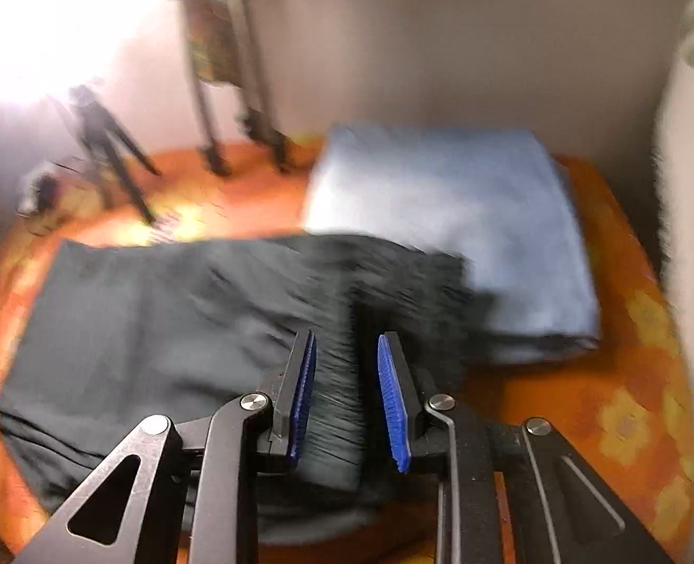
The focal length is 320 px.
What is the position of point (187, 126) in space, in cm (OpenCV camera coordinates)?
(-24.5, -23.7, 41.8)

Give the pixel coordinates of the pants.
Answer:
(158, 326)

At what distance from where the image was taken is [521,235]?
247 millimetres

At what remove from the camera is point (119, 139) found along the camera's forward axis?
0.309 metres

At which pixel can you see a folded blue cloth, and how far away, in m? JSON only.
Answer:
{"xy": [453, 221], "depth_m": 0.266}

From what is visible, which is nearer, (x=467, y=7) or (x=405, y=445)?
(x=405, y=445)

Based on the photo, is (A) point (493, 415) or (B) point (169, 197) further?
(B) point (169, 197)

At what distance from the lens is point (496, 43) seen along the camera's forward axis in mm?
283

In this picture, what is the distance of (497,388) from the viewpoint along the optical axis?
212mm

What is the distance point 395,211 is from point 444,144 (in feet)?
0.364

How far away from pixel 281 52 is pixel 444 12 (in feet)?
0.668

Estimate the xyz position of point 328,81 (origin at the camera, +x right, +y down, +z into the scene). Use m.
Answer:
(-0.022, -0.250, 0.354)

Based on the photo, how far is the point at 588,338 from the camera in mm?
187

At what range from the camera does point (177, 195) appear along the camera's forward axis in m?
0.381

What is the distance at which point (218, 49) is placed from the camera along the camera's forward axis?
26.6 centimetres

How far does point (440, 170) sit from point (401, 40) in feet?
0.571

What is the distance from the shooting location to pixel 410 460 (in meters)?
0.066

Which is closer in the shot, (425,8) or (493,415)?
(493,415)

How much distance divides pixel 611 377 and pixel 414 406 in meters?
0.252
